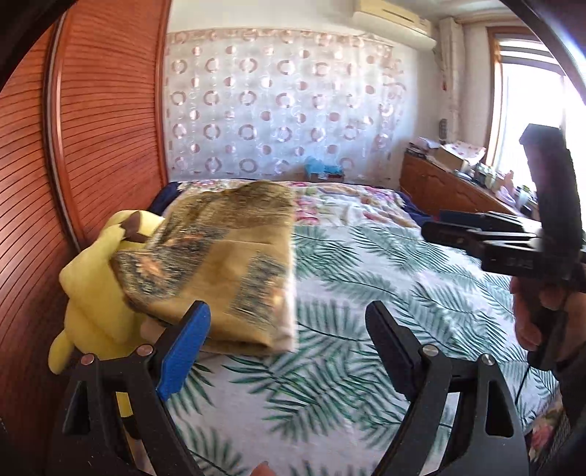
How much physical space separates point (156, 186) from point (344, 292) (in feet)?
3.364

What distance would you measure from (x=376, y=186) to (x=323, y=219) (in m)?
1.322

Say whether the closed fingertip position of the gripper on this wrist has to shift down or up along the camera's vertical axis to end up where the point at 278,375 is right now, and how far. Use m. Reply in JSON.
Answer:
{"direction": "down", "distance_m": 0.084}

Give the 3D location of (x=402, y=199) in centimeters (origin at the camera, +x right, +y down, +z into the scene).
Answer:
(75.3, -30.9, 132.7)

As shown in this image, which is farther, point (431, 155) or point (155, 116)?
point (431, 155)

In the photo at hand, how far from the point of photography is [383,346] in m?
0.087

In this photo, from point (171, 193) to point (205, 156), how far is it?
1.017 metres

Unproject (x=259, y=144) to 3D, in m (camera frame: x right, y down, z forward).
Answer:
(-0.239, -0.884, 1.819)

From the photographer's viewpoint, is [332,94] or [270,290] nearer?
[270,290]

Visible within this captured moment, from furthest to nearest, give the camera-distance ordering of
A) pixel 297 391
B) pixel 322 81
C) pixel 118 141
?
pixel 322 81 → pixel 118 141 → pixel 297 391

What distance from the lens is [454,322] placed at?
0.231 metres

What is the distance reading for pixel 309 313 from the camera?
248 mm

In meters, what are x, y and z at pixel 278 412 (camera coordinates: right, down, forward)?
(-0.008, 0.141, 0.154)

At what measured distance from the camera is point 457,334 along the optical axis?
0.704ft

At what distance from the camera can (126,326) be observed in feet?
0.982

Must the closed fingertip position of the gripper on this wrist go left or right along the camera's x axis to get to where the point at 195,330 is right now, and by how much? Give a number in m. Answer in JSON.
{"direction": "left", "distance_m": 0.042}

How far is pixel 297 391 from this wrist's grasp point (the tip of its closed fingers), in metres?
0.104

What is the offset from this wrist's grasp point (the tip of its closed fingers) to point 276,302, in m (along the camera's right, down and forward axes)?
(-0.010, 0.020, 0.090)

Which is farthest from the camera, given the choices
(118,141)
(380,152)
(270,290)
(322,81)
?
(380,152)

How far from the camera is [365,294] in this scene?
27.4cm

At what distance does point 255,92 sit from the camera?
1.556 metres

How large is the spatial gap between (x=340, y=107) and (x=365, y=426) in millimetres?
2109

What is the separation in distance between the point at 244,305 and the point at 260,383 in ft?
0.244

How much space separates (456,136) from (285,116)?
1.618m

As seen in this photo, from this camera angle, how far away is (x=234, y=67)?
1.408m

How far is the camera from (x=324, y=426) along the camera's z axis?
5.67 inches
